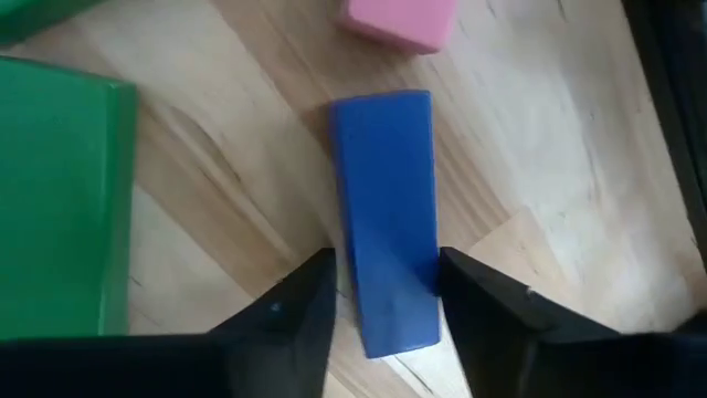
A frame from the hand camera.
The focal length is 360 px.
Suppose someone exchanges the positions of the pink block at (400, 22) and the green block at (61, 189); where would the pink block at (400, 22) sit relative to the green block at (61, 189) in the photo, right or left?
Left
If an outpainting tool extended the scene outward past the green block at (61, 189), away from the pink block at (400, 22), which border would grow, left or right?
Left
